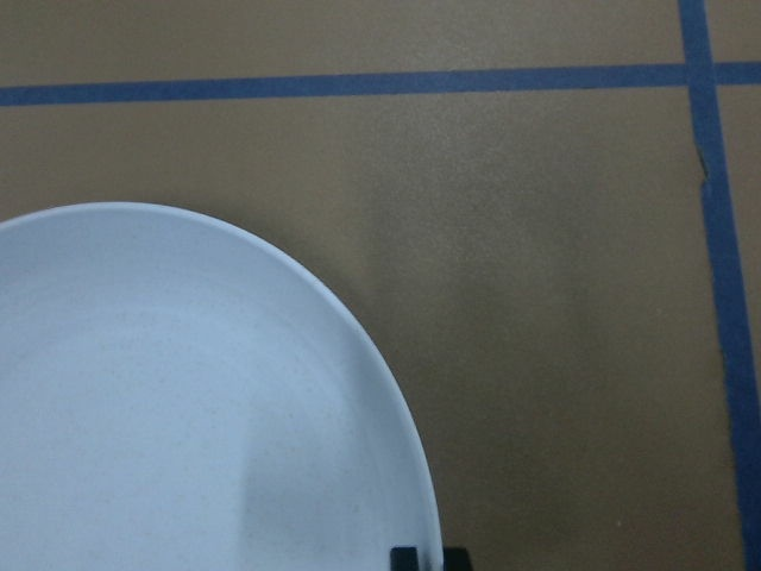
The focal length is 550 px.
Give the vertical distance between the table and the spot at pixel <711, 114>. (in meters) 0.000
